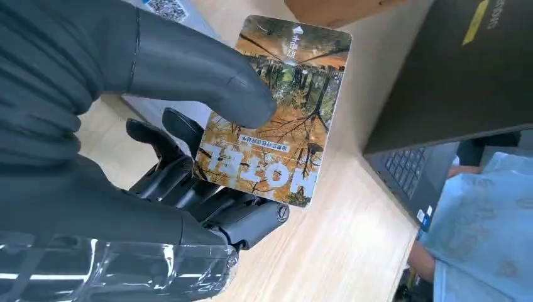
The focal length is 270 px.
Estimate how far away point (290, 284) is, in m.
0.32
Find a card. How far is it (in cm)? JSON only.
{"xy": [263, 160], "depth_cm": 12.1}
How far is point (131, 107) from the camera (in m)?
0.19
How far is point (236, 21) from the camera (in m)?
0.24
